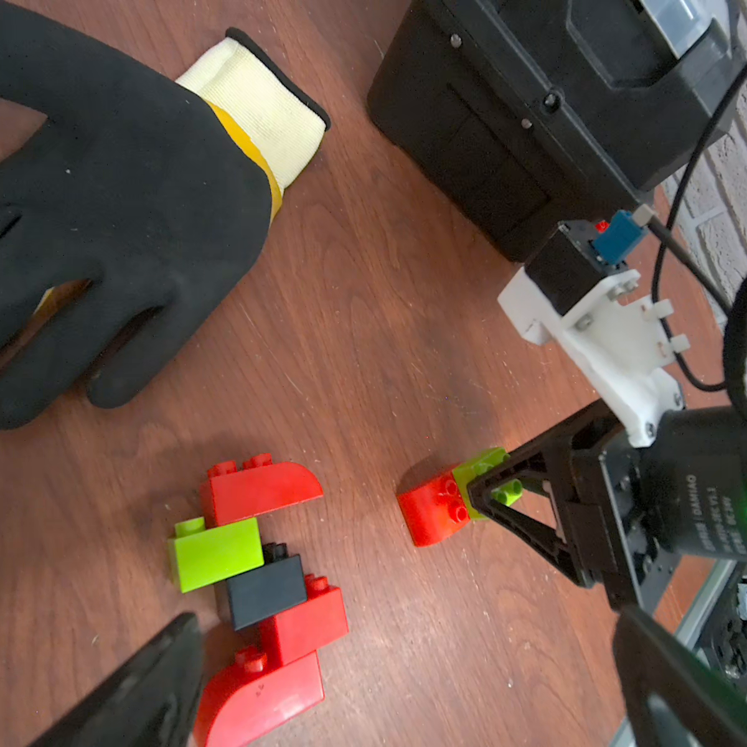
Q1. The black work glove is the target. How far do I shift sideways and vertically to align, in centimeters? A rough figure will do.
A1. left: 14, up: 7

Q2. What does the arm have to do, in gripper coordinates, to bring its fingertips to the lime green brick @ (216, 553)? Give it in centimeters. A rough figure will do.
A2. left: 8, down: 4, forward: 6

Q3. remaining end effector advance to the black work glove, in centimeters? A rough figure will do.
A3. 16

